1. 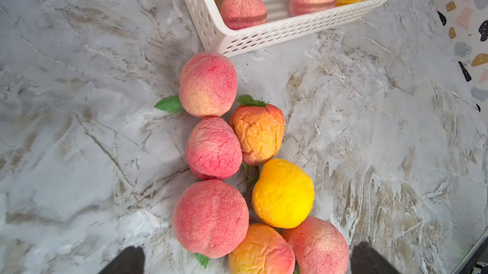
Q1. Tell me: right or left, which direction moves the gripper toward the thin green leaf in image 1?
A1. Left

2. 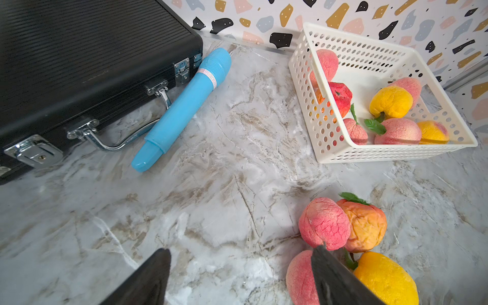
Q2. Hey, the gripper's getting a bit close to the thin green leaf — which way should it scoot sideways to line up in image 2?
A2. Right

